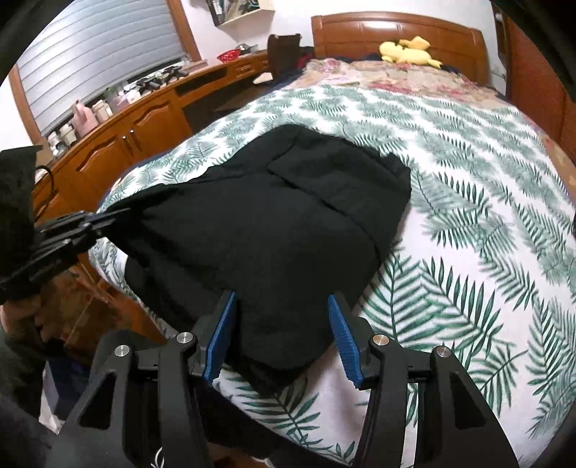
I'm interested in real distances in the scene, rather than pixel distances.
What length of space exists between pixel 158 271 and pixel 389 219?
0.700ft

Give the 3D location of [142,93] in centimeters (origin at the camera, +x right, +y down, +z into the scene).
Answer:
(-88.8, -92.4, 97.0)

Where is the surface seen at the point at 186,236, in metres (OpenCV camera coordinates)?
(-0.069, -0.002, 0.151)

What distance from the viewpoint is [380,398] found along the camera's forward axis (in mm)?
46

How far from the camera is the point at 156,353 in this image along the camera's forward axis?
69 millimetres

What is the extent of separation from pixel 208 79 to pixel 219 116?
309 millimetres

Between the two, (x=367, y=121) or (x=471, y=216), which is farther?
(x=367, y=121)

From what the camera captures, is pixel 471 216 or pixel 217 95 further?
pixel 217 95

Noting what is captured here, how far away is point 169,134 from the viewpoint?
1073 mm

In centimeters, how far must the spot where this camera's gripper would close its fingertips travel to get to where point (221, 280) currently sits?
4.2

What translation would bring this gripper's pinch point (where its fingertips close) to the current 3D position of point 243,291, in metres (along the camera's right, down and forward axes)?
(-0.024, -0.005, 0.002)

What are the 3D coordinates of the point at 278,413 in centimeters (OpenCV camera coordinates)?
(-0.3, 15.0, 14.8)

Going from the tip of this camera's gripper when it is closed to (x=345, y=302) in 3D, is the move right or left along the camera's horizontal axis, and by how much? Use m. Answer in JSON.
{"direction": "right", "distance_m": 0.031}

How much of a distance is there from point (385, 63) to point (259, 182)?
1.597m

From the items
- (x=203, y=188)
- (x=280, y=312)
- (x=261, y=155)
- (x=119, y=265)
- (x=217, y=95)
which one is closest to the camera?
(x=280, y=312)

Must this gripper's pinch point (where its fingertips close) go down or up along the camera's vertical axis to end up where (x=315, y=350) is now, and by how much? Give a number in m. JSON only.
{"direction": "down", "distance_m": 0.033}

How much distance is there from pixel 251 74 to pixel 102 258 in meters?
1.790

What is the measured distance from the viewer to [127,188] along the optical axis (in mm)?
522

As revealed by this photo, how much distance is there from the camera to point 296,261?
5.59 inches

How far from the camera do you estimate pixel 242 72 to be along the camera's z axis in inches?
54.73

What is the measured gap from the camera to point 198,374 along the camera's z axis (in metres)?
0.061

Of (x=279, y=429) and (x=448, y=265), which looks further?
(x=448, y=265)

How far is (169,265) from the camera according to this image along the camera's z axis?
6.13 inches

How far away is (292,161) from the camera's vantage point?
202 mm

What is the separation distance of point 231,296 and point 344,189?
13.9 cm

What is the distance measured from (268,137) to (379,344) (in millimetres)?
223

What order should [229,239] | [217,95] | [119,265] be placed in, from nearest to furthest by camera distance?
[229,239]
[119,265]
[217,95]
